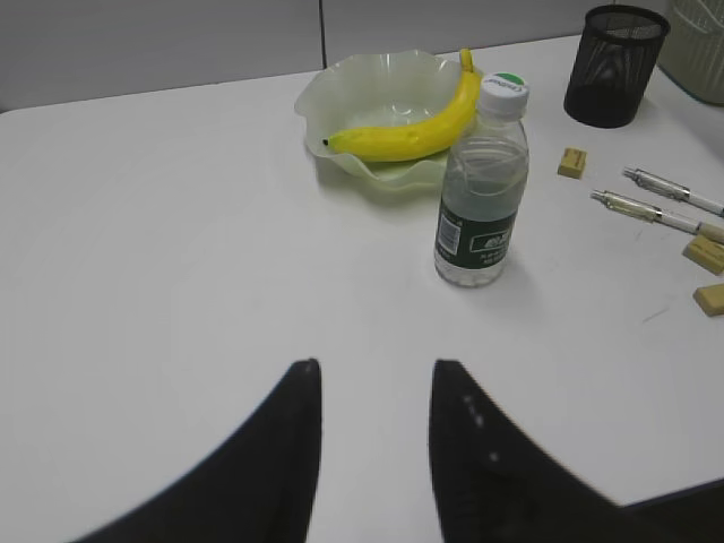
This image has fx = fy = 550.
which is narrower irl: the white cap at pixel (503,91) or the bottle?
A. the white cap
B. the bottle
A.
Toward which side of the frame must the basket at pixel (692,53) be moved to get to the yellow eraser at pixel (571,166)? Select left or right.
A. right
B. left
B.
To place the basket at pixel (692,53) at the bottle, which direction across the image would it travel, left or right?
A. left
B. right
A.
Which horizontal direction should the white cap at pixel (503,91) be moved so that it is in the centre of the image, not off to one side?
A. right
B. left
B.
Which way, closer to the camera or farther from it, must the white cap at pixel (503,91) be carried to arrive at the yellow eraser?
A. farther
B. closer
A.
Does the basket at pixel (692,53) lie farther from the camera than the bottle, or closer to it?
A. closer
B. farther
B.
